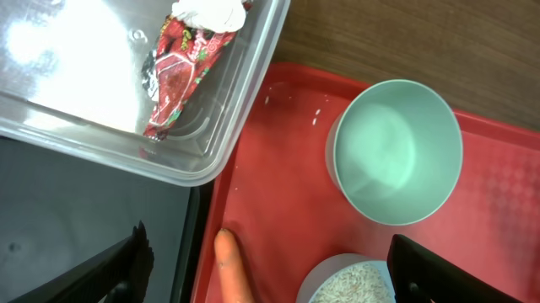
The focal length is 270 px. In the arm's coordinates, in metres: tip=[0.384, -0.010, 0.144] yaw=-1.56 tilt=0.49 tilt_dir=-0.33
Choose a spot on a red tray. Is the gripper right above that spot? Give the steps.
Red tray: at (280, 204)
Spot straight below the gripper: (239, 191)
Offset right in the picture ≈ 0.038 m
Offset up in the picture ≈ -0.012 m
Picture right, in the arm's axes = (cos(yaw), sin(yaw)) = (cos(-1.56), sin(-1.56)) = (0.011, -1.000)
Picture up, in the arm's axes = (-sin(yaw), cos(yaw)) = (1.000, 0.011)
Move = offset right * picture right + offset up * picture up = 0.038 * (0.011, -1.000) + (-0.012) * (1.000, 0.011) = (-0.012, -0.038) m
Target = tip + move = (0.384, -0.010) + (-0.012, -0.038) = (0.372, -0.048) m
Distance to move = sqrt((-0.012)^2 + (-0.038)^2) = 0.040 m
Lined up (within 0.02 m)? 0.040 >= 0.02, so no
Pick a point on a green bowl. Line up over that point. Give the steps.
Green bowl: at (394, 146)
Spot straight below the gripper: (239, 191)
Offset right in the picture ≈ 0.154 m
Offset up in the picture ≈ 0.043 m
Picture right, in the arm's axes = (cos(yaw), sin(yaw)) = (cos(-1.56), sin(-1.56)) = (0.011, -1.000)
Picture up, in the arm's axes = (-sin(yaw), cos(yaw)) = (1.000, 0.011)
Move = offset right * picture right + offset up * picture up = 0.154 * (0.011, -1.000) + 0.043 * (1.000, 0.011) = (0.045, -0.154) m
Target = tip + move = (0.384, -0.010) + (0.045, -0.154) = (0.429, -0.164) m
Distance to move = sqrt(0.045^2 + (-0.154)^2) = 0.160 m
Lined up already (within 0.02 m)? 0.160 >= 0.02, so no
